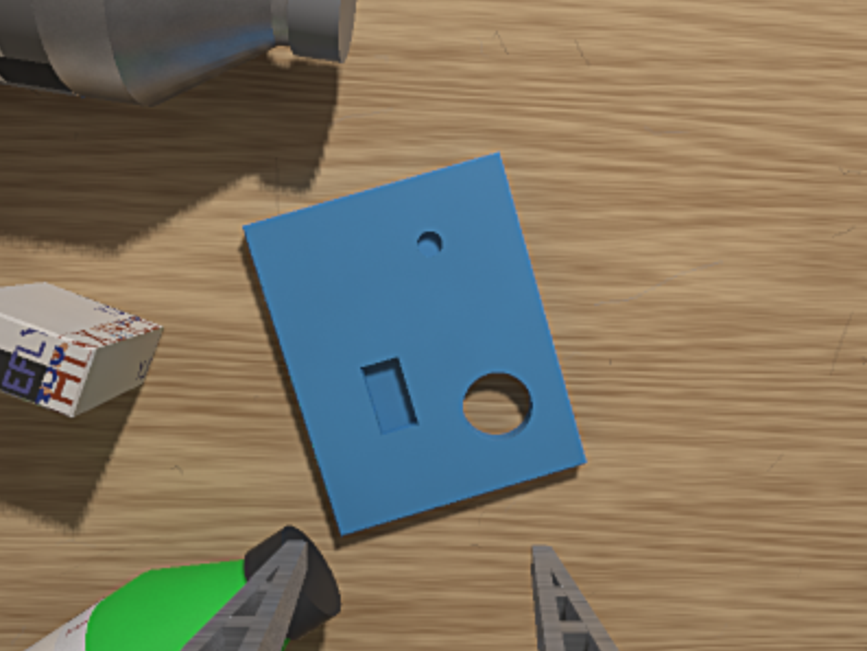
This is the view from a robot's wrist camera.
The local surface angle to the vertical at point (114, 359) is 0 degrees.
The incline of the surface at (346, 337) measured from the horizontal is 0 degrees.
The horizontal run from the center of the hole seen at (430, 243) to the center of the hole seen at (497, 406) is 0.06 m.
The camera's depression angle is 84 degrees.
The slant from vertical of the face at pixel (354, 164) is 90 degrees.
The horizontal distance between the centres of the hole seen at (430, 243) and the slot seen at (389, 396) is 0.05 m.
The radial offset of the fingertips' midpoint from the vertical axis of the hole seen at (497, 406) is 0.02 m.
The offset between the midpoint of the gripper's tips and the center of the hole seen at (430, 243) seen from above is 0.06 m.
